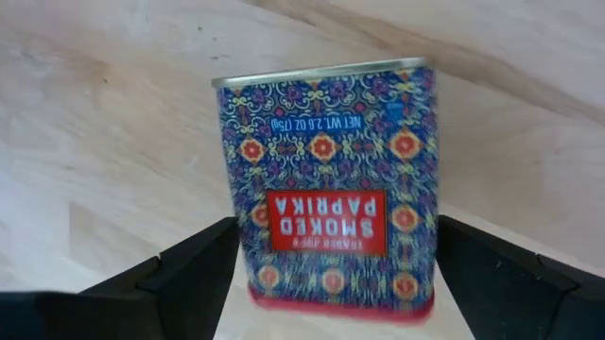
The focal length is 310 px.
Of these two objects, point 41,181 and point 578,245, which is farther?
point 41,181

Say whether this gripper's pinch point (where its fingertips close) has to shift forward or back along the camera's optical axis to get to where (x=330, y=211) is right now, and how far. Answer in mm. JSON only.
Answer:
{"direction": "back", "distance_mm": 20}

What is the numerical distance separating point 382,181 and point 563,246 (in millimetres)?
89

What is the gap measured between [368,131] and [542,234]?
9.0 centimetres

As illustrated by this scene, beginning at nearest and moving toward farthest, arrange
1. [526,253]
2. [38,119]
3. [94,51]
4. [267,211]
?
[526,253] → [267,211] → [94,51] → [38,119]

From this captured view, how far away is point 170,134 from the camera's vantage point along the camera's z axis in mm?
151

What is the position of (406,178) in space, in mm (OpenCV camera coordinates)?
(27, 2, 82)

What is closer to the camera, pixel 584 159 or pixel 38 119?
pixel 584 159

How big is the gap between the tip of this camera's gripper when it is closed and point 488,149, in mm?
65

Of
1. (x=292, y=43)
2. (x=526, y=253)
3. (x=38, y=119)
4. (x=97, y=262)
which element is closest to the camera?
(x=526, y=253)

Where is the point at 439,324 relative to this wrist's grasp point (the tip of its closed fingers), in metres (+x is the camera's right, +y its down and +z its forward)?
(0.053, 0.052, 0.033)

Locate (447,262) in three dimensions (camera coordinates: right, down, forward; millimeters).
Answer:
(45, 28, 96)

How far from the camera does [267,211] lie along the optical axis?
96mm

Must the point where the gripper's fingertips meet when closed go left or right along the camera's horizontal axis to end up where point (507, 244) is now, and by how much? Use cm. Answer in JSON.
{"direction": "right", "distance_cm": 4.4}

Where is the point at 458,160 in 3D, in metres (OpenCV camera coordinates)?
(0.059, -0.005, 0.117)

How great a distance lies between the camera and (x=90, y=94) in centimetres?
15.7

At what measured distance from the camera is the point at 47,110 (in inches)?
6.67

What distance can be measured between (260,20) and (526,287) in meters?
0.12

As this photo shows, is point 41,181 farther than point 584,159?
Yes

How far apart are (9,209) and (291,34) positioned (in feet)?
0.76

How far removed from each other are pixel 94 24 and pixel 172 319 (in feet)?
0.48

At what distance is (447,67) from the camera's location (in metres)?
0.11

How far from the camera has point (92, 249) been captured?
0.20m

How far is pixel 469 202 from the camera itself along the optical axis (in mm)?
121

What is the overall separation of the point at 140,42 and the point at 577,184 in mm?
188

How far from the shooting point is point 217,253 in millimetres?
87

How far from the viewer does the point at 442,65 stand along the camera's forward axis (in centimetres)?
10.9
